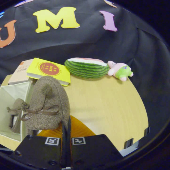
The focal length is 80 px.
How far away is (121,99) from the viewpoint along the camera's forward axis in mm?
444

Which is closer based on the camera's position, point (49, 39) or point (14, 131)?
point (14, 131)

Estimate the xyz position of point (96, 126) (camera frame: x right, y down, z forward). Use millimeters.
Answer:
(69, 221, 309)

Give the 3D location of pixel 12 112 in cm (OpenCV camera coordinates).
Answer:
(-35.3, 16.8, 22.8)

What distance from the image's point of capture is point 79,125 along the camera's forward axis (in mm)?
101

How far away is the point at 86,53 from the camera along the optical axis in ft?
2.175

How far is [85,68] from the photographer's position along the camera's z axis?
435 mm

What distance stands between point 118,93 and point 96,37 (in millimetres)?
552

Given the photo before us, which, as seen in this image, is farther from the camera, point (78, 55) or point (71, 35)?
point (78, 55)

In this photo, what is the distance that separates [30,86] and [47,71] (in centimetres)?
16.8

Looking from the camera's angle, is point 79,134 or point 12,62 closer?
point 79,134

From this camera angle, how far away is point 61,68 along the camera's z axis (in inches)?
19.35

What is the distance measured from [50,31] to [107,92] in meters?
0.665

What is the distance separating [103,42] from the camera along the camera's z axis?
0.595 m

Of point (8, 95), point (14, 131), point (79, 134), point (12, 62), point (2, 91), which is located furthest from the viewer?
point (12, 62)

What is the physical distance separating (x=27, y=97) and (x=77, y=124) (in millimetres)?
233

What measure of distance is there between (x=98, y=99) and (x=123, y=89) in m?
0.235

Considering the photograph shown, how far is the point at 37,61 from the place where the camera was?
39.9 cm

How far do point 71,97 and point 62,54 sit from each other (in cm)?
45.5

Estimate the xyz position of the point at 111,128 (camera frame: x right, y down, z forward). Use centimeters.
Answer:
(15.4, 24.6, 30.3)

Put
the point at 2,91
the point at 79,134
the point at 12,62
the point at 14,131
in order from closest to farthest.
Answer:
the point at 79,134, the point at 14,131, the point at 2,91, the point at 12,62

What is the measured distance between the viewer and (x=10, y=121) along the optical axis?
197 mm

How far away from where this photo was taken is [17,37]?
30.3 centimetres
